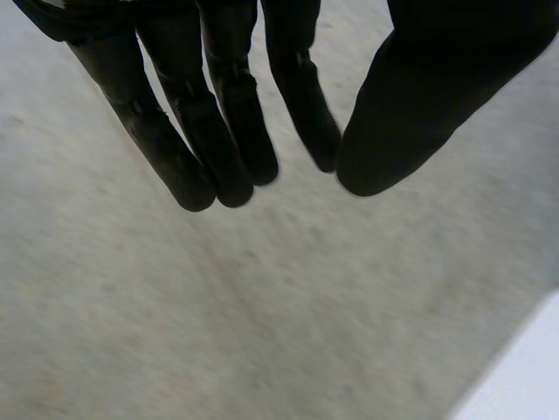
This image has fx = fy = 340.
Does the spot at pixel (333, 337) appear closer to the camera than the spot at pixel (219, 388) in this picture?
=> no
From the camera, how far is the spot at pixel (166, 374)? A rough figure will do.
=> 48 centimetres
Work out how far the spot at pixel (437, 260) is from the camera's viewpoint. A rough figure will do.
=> 70 centimetres
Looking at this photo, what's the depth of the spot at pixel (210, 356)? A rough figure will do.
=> 51 centimetres
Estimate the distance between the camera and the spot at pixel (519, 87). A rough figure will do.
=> 99 centimetres
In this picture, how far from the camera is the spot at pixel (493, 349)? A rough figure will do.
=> 67 centimetres
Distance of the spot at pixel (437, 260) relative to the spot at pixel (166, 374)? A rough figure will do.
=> 55 centimetres
